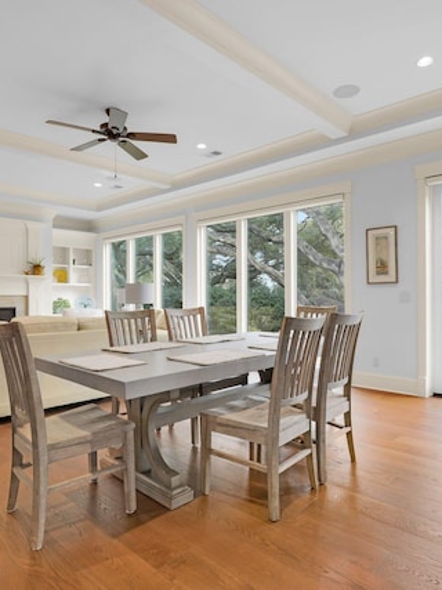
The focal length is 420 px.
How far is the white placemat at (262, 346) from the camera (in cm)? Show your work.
Opposite edges: (247, 345), (278, 347)
Physical span ≈ 21.0 cm
Apparent span = √((278 - 247)² + (347 - 345)²) = 31 px
Distance = focal length × physical span / apparent span = 420 × 21.0 / 31 = 284.5 cm
